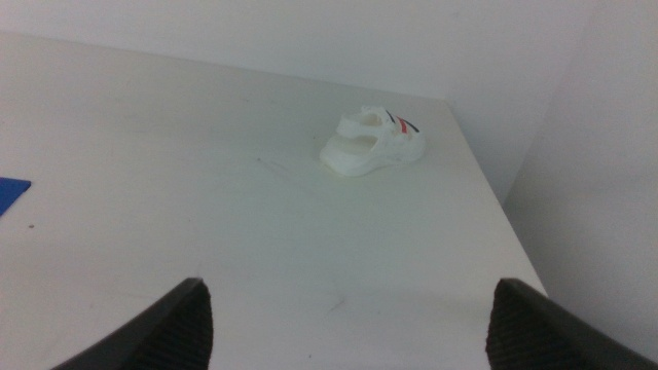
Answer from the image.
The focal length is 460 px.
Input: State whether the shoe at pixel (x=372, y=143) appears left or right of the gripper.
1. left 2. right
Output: 2. right
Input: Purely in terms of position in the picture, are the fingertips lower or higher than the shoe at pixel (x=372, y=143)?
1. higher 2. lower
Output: 2. lower
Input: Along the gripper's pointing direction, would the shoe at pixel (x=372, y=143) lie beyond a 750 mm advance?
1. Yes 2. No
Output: 2. No
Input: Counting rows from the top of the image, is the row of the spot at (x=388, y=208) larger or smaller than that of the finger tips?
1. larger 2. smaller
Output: 2. smaller
